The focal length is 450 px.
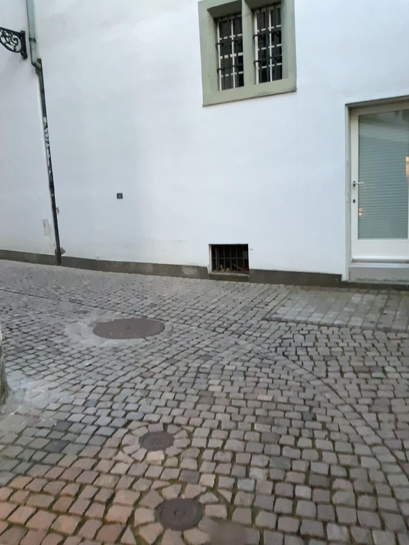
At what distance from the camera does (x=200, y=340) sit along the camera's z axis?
4.27 m

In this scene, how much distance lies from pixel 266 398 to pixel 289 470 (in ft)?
2.65

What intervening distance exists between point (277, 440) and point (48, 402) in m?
1.50

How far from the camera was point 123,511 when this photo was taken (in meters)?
1.97

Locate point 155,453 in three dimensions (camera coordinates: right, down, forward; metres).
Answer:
(-0.25, 0.99, 2.41)

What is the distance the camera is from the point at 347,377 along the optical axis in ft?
10.9

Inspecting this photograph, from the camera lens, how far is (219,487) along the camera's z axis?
2121 mm

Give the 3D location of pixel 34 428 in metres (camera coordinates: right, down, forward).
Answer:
(-1.00, 0.95, 2.67)

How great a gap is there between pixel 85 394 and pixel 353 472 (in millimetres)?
1785

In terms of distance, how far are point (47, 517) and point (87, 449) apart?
1.70ft

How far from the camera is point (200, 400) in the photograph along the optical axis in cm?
303

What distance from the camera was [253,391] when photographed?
10.3ft

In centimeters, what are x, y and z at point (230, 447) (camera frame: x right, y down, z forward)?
(14, 98, 246)

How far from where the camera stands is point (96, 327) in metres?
4.63

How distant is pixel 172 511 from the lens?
1964mm

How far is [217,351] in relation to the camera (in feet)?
13.0
